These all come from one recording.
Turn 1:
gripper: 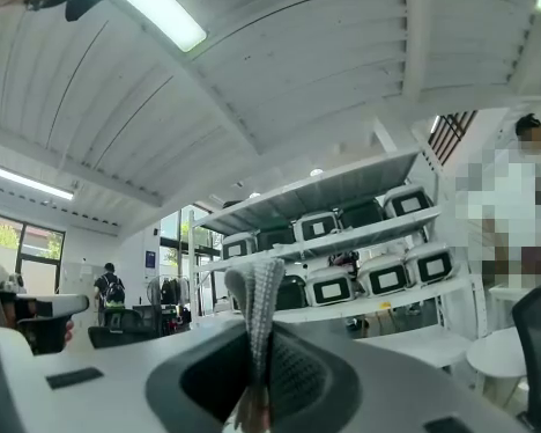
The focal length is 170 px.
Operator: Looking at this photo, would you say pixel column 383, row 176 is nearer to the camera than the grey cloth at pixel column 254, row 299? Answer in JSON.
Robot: {"value": false}
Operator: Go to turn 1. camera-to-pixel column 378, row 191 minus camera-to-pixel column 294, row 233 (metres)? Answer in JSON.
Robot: {"value_m": 0.22}
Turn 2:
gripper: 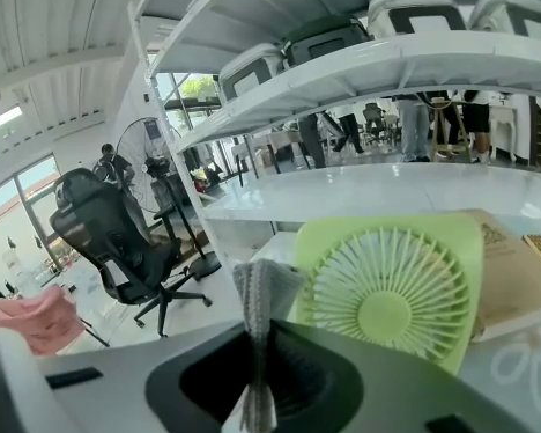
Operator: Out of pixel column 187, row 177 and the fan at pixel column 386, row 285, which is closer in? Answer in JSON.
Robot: {"value": "fan at pixel column 386, row 285"}
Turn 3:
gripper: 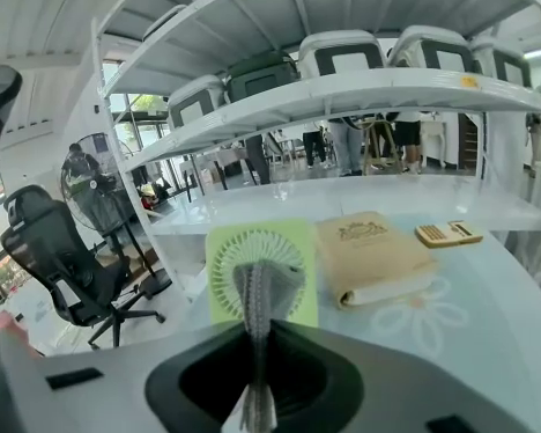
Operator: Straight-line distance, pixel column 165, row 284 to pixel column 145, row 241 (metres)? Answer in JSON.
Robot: {"value_m": 1.04}
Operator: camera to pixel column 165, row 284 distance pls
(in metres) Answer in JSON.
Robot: {"value_m": 1.35}
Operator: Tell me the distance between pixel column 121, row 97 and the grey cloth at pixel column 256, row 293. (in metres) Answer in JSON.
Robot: {"value_m": 5.68}
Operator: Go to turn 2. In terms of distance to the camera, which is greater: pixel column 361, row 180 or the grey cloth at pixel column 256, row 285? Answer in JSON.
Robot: {"value": "pixel column 361, row 180"}
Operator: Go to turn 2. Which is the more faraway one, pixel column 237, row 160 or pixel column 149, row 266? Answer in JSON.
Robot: {"value": "pixel column 237, row 160"}
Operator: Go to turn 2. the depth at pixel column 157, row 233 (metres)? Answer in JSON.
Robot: {"value_m": 2.72}
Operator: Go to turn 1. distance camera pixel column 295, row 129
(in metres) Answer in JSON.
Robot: {"value_m": 2.08}
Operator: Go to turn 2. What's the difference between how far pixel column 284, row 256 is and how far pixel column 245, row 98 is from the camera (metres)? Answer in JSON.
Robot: {"value_m": 0.65}
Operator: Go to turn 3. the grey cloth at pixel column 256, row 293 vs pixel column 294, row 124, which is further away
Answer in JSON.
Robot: {"value": "pixel column 294, row 124"}
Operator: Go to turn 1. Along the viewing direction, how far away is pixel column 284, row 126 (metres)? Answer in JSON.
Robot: {"value_m": 2.02}
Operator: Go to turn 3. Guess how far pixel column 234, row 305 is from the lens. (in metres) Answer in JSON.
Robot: {"value_m": 0.19}
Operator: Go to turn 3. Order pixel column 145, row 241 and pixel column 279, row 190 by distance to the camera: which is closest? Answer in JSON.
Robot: {"value": "pixel column 279, row 190"}
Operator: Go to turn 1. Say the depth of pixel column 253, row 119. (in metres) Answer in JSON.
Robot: {"value_m": 1.86}
